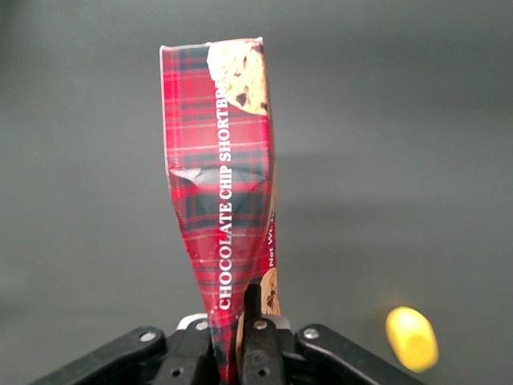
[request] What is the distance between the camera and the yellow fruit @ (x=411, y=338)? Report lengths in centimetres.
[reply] 40.2 centimetres.
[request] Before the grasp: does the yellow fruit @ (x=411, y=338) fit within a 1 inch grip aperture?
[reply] No.
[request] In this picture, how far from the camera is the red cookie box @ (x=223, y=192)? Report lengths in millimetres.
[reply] 101 millimetres.
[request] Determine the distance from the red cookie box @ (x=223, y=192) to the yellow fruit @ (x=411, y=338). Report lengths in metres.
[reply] 0.411 metres.
